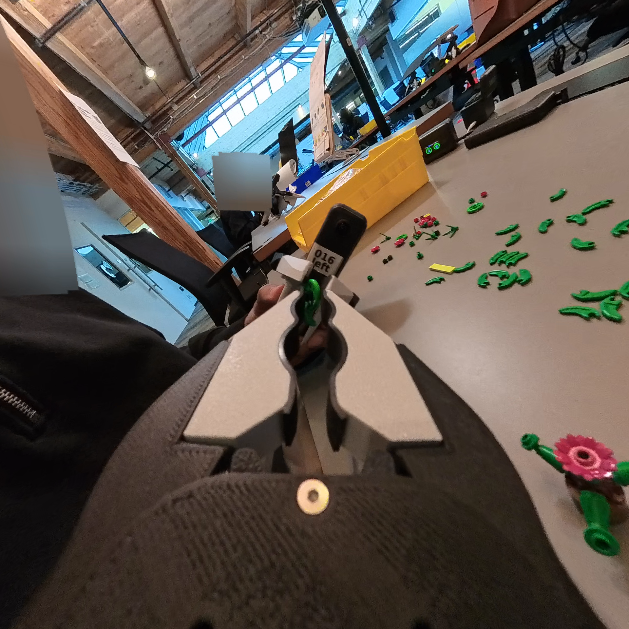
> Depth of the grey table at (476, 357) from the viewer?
18.4 cm
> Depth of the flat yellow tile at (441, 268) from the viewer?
28.1 cm
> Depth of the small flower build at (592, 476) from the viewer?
8.6 cm
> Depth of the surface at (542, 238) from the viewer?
23.2 cm
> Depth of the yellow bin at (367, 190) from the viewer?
51.0 cm
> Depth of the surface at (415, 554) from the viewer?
4.3 cm
